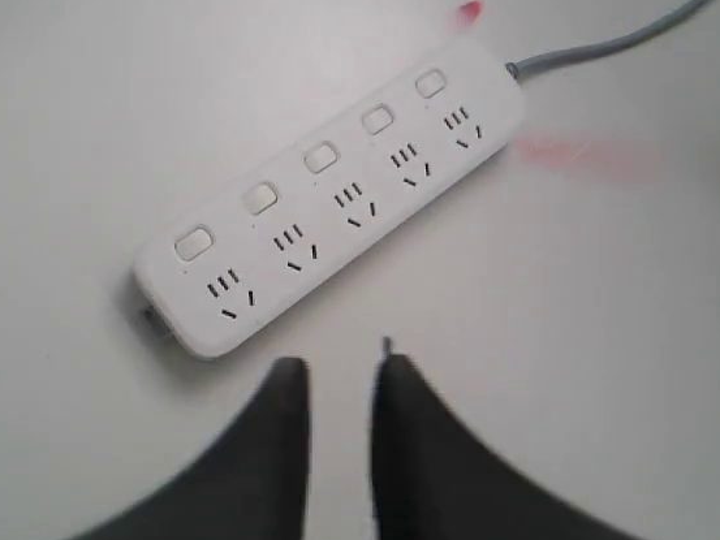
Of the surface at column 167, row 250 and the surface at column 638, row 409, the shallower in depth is the surface at column 167, row 250.
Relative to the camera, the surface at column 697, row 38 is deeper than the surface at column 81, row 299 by 0.152 metres.
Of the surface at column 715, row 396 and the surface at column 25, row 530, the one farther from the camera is the surface at column 715, row 396.
